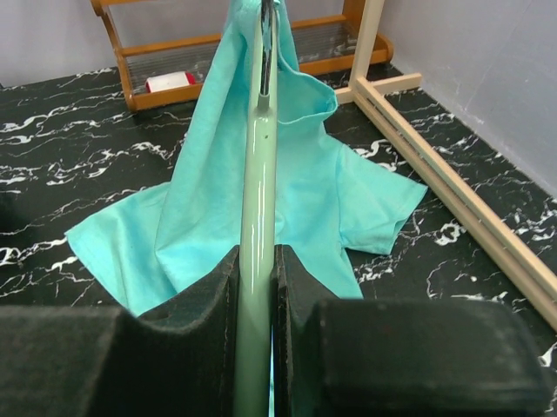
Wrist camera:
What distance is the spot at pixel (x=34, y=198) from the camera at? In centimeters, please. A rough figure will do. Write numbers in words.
forty-five centimetres
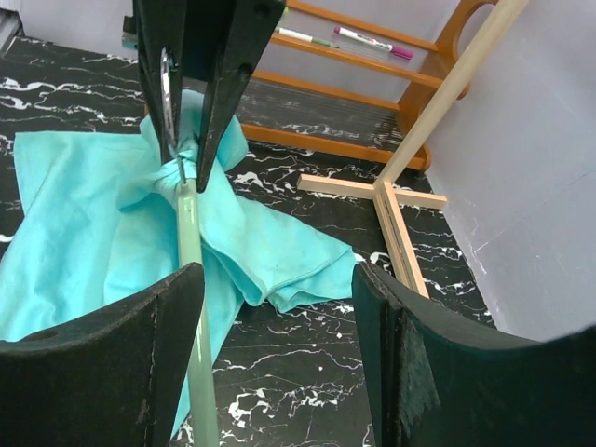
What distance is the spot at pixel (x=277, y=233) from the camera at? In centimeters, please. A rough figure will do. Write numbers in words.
forty-five centimetres
